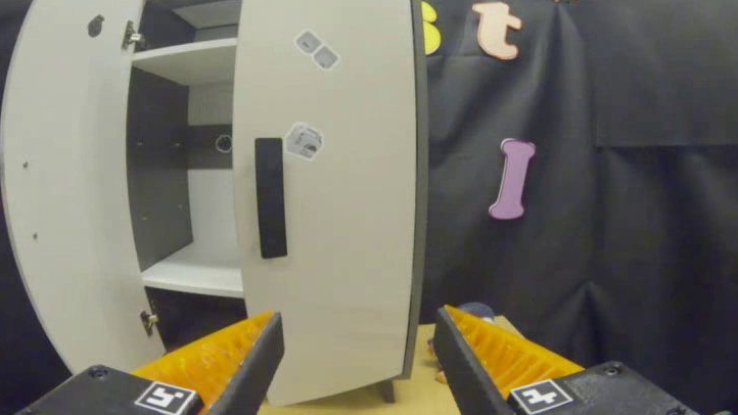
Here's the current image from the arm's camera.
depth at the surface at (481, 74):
96 centimeters
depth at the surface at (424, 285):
112 centimeters
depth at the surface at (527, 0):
88 centimeters
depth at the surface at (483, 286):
111 centimeters
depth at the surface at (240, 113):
35 centimeters
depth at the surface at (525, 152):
100 centimeters
